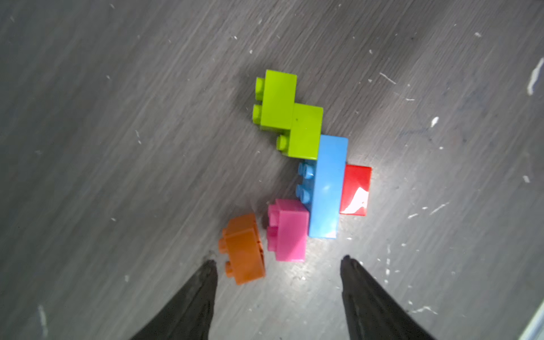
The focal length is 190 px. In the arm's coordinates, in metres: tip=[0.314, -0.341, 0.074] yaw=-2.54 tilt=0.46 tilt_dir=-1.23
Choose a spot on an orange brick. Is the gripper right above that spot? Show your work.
Orange brick: pixel (243, 248)
Where the gripper would land: (270, 248)
Error right in the picture ≈ -0.016 m
Error up in the picture ≈ 0.003 m
Picture right, in the arm's axes = (cos(yaw), sin(yaw)) = (cos(-2.54), sin(-2.54)) = (-0.824, -0.566)
Picture up, in the arm's axes = (-sin(yaw), cos(yaw)) = (0.566, -0.824)
Move = error right × picture right + error up × picture up = -0.016 × (-0.824, -0.566) + 0.003 × (0.566, -0.824) = (0.015, 0.007) m
Target = tip + move = (0.314, -0.341) + (0.015, 0.007) = (0.329, -0.334) m
Length of the move = √(0.015² + 0.007²) = 0.017 m
Lined up (within 0.02 m)? 0.017 < 0.02, so yes
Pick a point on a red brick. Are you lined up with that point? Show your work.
Red brick: pixel (356, 190)
Where the gripper would land: (270, 248)
Error right in the picture ≈ 0.058 m
Error up in the picture ≈ 0.034 m
Picture right, in the arm's axes = (cos(yaw), sin(yaw)) = (cos(-2.54), sin(-2.54)) = (-0.824, -0.566)
Picture up, in the arm's axes = (-sin(yaw), cos(yaw)) = (0.566, -0.824)
Move = error right × picture right + error up × picture up = 0.058 × (-0.824, -0.566) + 0.034 × (0.566, -0.824) = (-0.029, -0.061) m
Target = tip + move = (0.314, -0.341) + (-0.029, -0.061) = (0.285, -0.402) m
Length of the move = √((-0.029)² + (-0.061)²) = 0.068 m
Lined up (within 0.02 m)? 0.068 ≥ 0.02, so no
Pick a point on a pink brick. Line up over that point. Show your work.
Pink brick: pixel (289, 229)
Where the gripper would land: (270, 248)
Error right in the picture ≈ 0.013 m
Error up in the picture ≈ 0.012 m
Picture right, in the arm's axes = (cos(yaw), sin(yaw)) = (cos(-2.54), sin(-2.54)) = (-0.824, -0.566)
Picture up, in the arm's axes = (-sin(yaw), cos(yaw)) = (0.566, -0.824)
Move = error right × picture right + error up × picture up = 0.013 × (-0.824, -0.566) + 0.012 × (0.566, -0.824) = (-0.004, -0.017) m
Target = tip + move = (0.314, -0.341) + (-0.004, -0.017) = (0.310, -0.358) m
Length of the move = √((-0.004)² + (-0.017)²) = 0.017 m
Lined up before the move (within 0.02 m)? 0.017 < 0.02, so yes
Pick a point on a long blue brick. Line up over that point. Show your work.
Long blue brick: pixel (326, 188)
Where the gripper would land: (270, 248)
Error right in the picture ≈ 0.037 m
Error up in the picture ≈ 0.036 m
Picture right, in the arm's axes = (cos(yaw), sin(yaw)) = (cos(-2.54), sin(-2.54)) = (-0.824, -0.566)
Picture up, in the arm's axes = (-sin(yaw), cos(yaw)) = (0.566, -0.824)
Move = error right × picture right + error up × picture up = 0.037 × (-0.824, -0.566) + 0.036 × (0.566, -0.824) = (-0.010, -0.051) m
Target = tip + move = (0.314, -0.341) + (-0.010, -0.051) = (0.304, -0.392) m
Length of the move = √((-0.010)² + (-0.051)²) = 0.052 m
Lined up before the move (within 0.02 m)? 0.052 ≥ 0.02, so no
